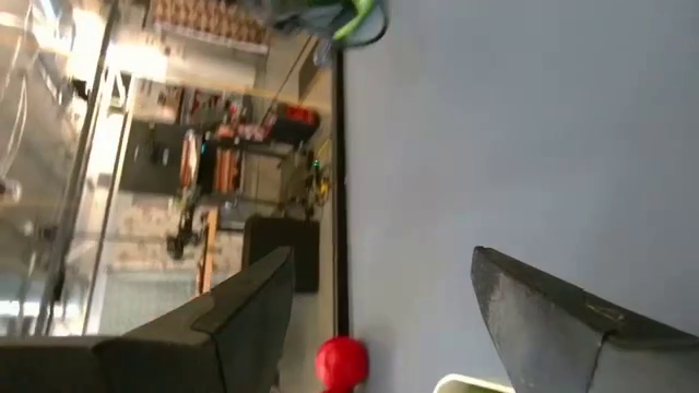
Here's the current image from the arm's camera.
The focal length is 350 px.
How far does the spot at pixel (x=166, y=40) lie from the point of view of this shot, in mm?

approximately 4690 mm

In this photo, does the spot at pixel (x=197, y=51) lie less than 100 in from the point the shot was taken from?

no

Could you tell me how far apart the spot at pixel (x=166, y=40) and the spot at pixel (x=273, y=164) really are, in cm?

approximately 247.4 cm

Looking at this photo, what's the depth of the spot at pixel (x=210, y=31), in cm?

approximately 489.1 cm

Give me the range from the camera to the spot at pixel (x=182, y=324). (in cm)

approximately 6.1 cm

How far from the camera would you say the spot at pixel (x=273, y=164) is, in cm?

approximately 395.3 cm

